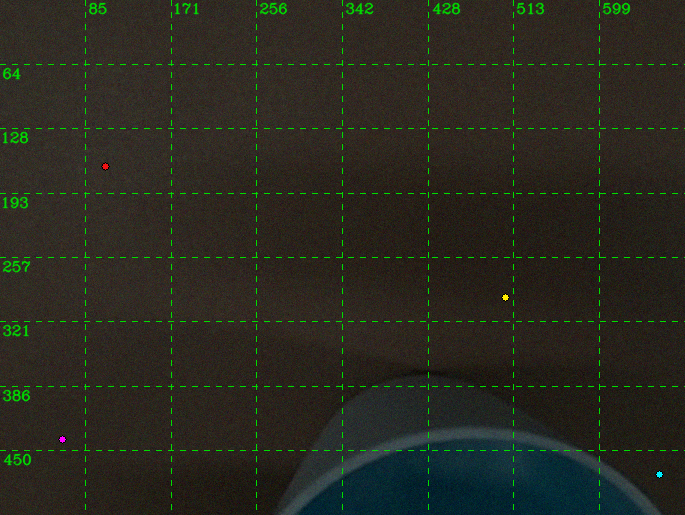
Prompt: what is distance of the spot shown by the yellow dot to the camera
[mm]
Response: approx. 209 millimeters

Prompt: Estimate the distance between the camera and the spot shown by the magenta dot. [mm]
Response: approx. 213 millimeters

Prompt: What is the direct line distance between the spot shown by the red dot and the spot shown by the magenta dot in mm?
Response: approx. 69 millimeters

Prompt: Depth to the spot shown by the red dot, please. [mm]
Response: approx. 207 millimeters

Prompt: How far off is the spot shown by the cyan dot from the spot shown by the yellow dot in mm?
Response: approx. 62 millimeters

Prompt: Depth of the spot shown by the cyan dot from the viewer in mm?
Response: approx. 212 millimeters

